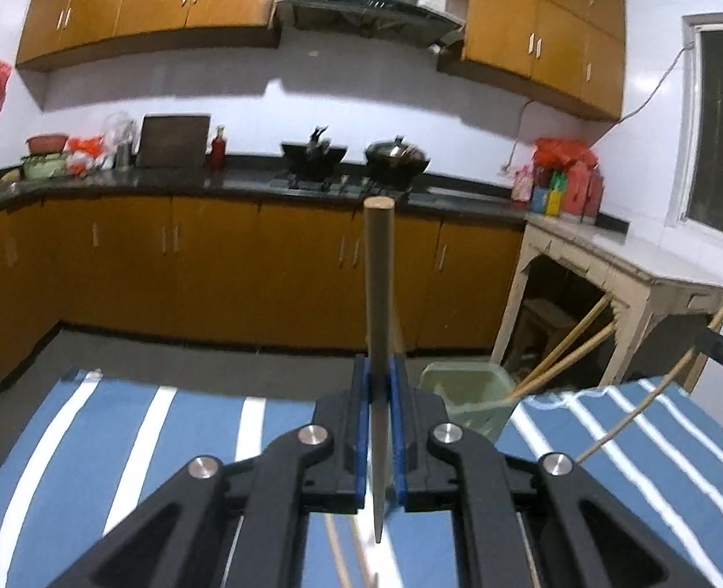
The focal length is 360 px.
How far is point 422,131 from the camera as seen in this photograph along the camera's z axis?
1.84 m

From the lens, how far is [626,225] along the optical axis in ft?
5.32

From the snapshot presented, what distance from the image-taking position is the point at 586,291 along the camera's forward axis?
158.1 centimetres

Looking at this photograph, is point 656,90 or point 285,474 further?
point 656,90

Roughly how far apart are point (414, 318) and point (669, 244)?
4.710 ft

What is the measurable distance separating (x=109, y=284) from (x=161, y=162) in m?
0.73

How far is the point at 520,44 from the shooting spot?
1340 mm

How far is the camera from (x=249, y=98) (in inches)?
64.67

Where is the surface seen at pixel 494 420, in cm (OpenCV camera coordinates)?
(13.0, 12.7, 32.0)

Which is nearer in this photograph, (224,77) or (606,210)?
(224,77)

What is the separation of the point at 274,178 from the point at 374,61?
87.0 cm

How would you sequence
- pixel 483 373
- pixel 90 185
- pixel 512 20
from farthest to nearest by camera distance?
pixel 512 20
pixel 90 185
pixel 483 373

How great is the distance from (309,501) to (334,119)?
1958mm

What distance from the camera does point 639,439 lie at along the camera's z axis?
435mm

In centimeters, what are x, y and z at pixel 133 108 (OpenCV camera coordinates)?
(-133.7, -104.4, 153.1)

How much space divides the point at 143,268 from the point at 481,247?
153.3 centimetres

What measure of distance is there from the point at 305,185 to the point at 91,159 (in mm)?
1348

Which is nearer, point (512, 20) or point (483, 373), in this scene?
point (483, 373)

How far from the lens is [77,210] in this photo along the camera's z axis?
1.20 meters

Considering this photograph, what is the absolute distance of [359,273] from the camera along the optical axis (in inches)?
60.13

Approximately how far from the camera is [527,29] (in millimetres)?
1303

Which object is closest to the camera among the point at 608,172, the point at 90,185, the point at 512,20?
the point at 90,185

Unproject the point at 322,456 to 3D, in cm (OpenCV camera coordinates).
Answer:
(-0.9, 3.9, 7.8)
